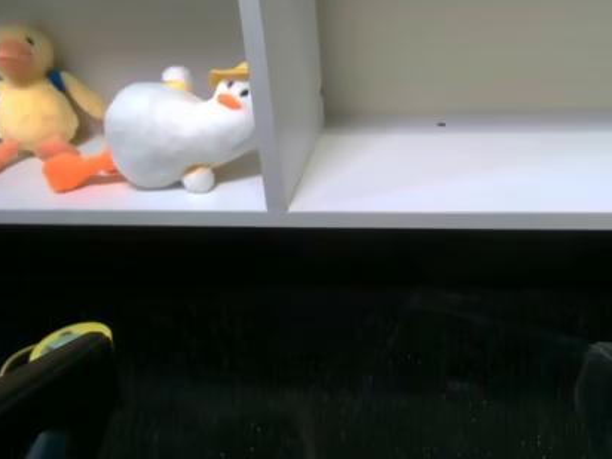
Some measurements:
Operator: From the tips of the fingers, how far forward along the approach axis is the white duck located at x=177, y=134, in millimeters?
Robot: ~237 millimeters
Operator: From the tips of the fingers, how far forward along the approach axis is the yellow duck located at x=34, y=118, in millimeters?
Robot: ~314 millimeters
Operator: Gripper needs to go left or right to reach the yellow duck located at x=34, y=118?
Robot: Left
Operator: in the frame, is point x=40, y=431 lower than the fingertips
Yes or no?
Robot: Yes
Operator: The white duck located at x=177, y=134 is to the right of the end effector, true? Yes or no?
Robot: No
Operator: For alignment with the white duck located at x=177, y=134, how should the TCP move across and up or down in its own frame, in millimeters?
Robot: 121 millimeters left, 46 millimeters down
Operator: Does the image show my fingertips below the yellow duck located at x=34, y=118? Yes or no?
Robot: Yes
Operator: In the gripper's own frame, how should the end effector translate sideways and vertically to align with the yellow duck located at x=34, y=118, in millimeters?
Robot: 272 millimeters left, 62 millimeters down
